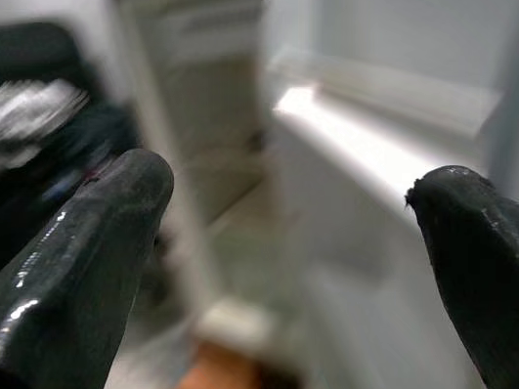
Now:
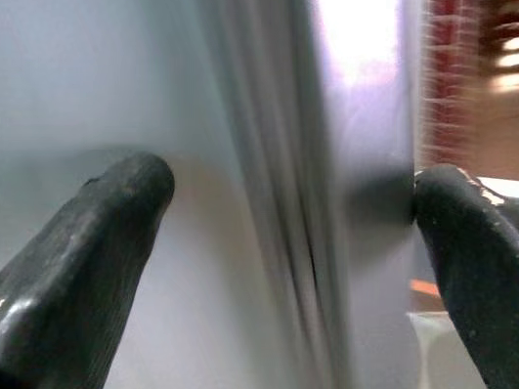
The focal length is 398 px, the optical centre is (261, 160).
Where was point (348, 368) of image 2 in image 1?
out of view
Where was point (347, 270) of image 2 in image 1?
out of view
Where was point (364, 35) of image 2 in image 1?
out of view
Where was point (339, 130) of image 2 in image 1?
out of view
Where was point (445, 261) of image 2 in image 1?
on the gripper
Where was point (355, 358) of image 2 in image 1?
out of view
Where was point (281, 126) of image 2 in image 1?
out of view
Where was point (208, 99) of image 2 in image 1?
out of view
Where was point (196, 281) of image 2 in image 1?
out of view
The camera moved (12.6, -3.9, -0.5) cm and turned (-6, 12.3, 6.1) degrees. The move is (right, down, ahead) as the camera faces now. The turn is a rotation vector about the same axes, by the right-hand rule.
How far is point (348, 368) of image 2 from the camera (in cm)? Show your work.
In image 1: out of view, so can't triangulate
Depth: about 11.6 cm
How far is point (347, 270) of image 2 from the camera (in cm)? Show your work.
In image 1: out of view, so can't triangulate
Depth: about 9.8 cm
